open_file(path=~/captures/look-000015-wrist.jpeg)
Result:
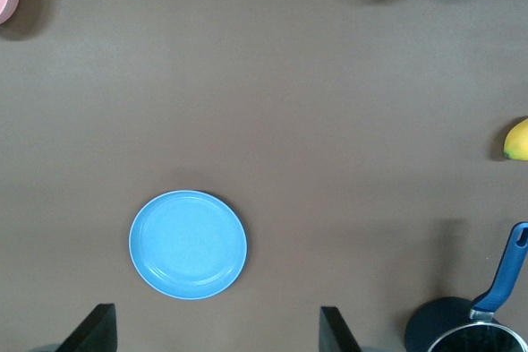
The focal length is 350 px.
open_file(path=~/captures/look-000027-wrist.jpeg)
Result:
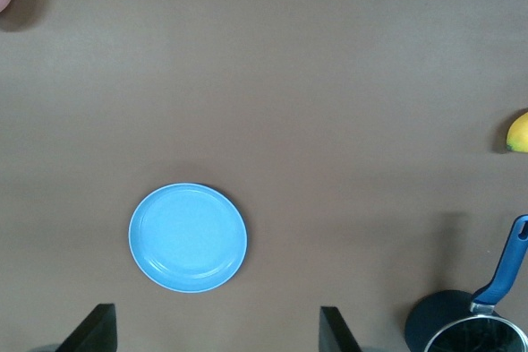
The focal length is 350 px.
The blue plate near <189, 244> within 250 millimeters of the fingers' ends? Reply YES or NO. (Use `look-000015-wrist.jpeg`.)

NO

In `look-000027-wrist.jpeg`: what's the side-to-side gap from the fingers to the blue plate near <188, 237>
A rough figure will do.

81 millimeters to the left

